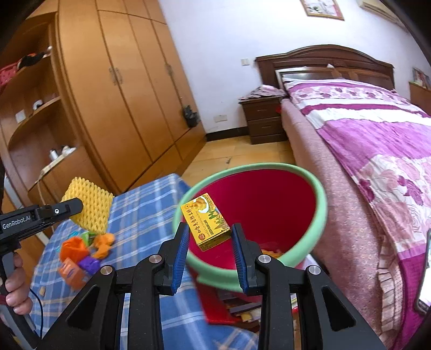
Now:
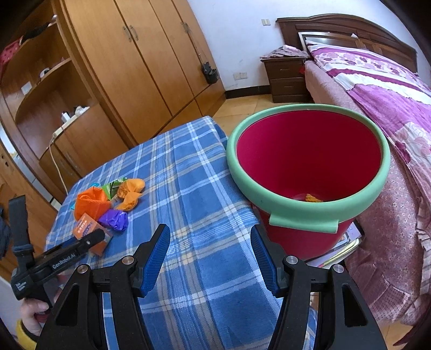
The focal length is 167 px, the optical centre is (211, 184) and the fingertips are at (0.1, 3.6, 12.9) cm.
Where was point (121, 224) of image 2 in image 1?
[95, 270]
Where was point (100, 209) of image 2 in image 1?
[79, 255]
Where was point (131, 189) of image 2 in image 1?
[104, 242]
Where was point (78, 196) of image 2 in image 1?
[63, 243]
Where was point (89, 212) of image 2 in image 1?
[71, 256]
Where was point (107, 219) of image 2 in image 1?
[85, 264]
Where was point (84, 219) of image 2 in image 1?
[67, 262]
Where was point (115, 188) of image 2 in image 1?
[92, 238]
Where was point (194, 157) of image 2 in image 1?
[154, 217]
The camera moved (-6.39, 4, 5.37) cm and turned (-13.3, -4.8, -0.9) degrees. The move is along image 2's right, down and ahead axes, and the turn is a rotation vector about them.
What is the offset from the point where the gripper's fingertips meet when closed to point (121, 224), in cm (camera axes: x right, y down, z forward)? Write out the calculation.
In image 1: (95, 270)
Lens distortion: too large to triangulate
Estimated depth ≈ 22.5 cm
Right of the camera ≈ -14.0 cm
Down from the camera ≈ 6.2 cm
Offset = (right, down, depth) - fingertips = (-14.0, 6.2, 22.5) - (0.1, 3.6, 12.9) = (-14.1, 2.6, 9.6) cm
Would the fingertips close on that exact spot? no
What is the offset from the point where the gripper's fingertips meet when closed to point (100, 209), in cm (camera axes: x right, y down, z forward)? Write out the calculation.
In image 1: (79, 255)
Lens distortion: too large to triangulate
Estimated depth ≈ 24.3 cm
Right of the camera ≈ -19.6 cm
Down from the camera ≈ 4.4 cm
Offset = (right, down, depth) - fingertips = (-19.6, 4.4, 24.3) - (0.1, 3.6, 12.9) = (-19.7, 0.8, 11.4) cm
Would the fingertips close on that exact spot? no
